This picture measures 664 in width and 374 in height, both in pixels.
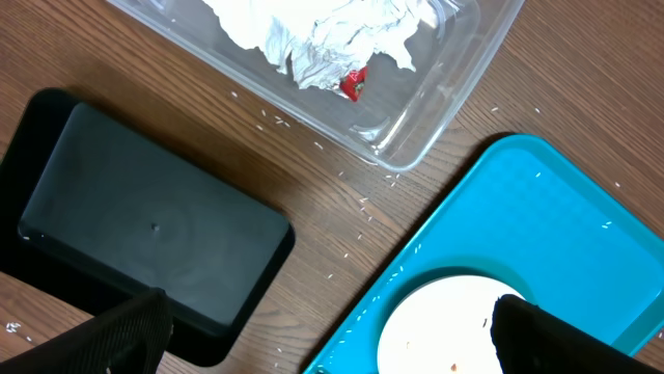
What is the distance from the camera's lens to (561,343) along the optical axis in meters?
0.07

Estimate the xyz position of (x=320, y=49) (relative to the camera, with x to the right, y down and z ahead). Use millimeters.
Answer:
(-12, -124, 303)

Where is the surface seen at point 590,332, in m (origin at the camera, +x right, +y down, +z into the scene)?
(0.310, 0.174, 0.401)

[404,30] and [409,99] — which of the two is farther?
[409,99]

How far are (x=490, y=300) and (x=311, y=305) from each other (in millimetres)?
203

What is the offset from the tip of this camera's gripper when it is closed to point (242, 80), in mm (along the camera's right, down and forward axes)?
(-81, -130, 207)

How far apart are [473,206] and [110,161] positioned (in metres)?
0.39

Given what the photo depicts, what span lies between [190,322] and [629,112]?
53.6 cm

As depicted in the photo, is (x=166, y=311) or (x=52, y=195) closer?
(x=166, y=311)

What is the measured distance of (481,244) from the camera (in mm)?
377

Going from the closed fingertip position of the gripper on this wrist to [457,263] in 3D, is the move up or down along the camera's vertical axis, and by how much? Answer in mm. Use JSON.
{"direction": "down", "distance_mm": 51}

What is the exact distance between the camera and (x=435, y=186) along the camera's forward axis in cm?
36.7

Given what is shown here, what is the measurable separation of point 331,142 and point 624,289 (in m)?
0.38

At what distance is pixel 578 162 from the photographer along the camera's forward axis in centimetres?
36.8

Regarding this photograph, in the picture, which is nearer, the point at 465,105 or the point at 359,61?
the point at 359,61

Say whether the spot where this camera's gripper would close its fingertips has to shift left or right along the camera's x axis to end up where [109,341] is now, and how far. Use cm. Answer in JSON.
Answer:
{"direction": "left", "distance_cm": 4.6}

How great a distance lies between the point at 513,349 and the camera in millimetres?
86

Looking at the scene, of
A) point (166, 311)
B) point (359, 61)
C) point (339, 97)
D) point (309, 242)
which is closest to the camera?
point (166, 311)

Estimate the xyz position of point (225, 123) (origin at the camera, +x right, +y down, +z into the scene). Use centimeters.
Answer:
(-11.1, -6.7, 34.7)

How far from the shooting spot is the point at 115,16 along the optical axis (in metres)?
0.33

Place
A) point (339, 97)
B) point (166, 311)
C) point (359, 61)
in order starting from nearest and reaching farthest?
point (166, 311) < point (359, 61) < point (339, 97)

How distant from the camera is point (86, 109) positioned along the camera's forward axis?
0.34 m

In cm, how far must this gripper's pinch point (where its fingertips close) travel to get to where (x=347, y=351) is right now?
33.9

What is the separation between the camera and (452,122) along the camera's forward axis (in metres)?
0.35

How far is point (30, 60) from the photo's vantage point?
0.33 metres

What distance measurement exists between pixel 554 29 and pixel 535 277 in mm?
270

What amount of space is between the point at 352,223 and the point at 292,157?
0.10 meters
